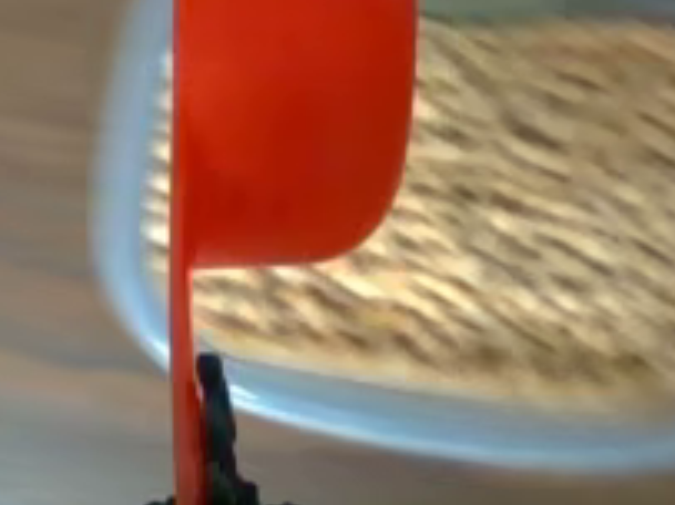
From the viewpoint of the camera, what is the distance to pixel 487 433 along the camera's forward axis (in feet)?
0.82

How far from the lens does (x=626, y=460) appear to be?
0.830 ft

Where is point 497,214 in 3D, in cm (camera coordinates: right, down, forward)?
(3.8, -0.9, 27.1)

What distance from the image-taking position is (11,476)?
0.30 metres

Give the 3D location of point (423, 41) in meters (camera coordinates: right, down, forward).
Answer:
(0.020, -0.053, 0.274)

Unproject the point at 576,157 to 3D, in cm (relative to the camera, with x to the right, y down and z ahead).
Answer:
(5.7, -2.3, 27.5)

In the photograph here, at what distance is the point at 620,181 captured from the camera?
275 millimetres

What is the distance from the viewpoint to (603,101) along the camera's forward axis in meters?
0.28

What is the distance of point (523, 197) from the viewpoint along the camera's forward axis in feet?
0.90

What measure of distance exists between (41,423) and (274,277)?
94mm

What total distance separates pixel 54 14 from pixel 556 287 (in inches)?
6.22

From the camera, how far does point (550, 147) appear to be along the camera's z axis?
27.4cm

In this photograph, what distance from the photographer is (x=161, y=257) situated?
238 mm

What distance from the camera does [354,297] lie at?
0.26 meters

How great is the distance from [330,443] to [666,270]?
10.2cm
